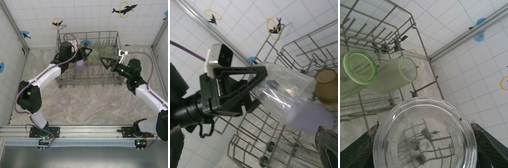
Estimate how far from the lens the rack located at <297, 45> is. (Unit: centimetres) Round it. Answer: 57
When you look at this picture and think about how far things are from the camera, which would you say is nearer, the spot at pixel <254, 22> or the amber cup located at <330, 86>? Answer: amber cup located at <330, 86>
ok so the lilac cup located at <311, 117> and the spot at pixel <216, 154>, which one is further away from the camera in this shot Answer: spot at pixel <216, 154>
How far does the spot at pixel <218, 107> lie from the point of view of this shot? (Unit: centimetres) Round it. Answer: 18
